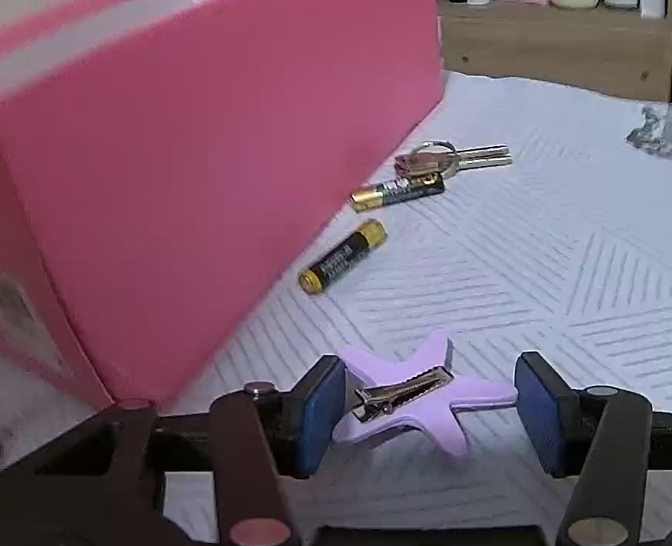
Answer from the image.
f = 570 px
Determine the additional camera distance of pixel column 533, row 108 over the lilac star hair clip at pixel column 417, row 391. In cm, please. 18.3
The lilac star hair clip at pixel column 417, row 391 and pixel column 52, row 372: distance in cm? 12.2
For the log: distance between pixel column 648, row 404 and pixel column 75, row 515 in cm? 8.7
So how far away from us is pixel column 196, row 352 in this picture in cm? 19.1
